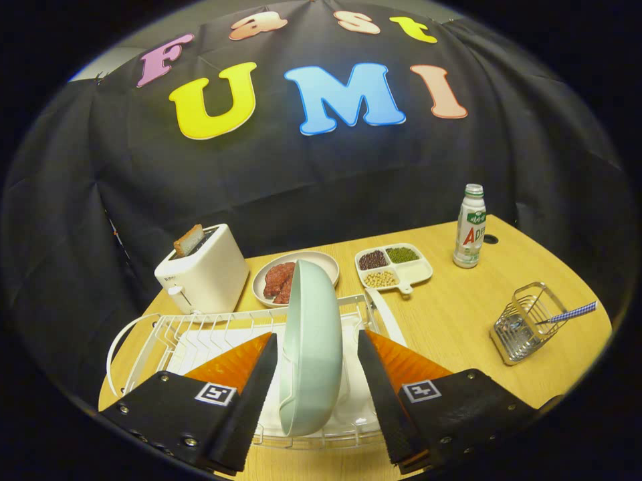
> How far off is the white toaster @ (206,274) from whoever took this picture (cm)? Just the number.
36.1
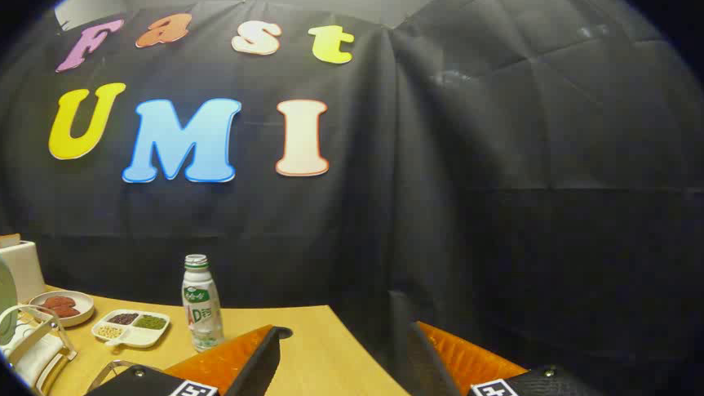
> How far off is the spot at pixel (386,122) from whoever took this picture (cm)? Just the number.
99.7
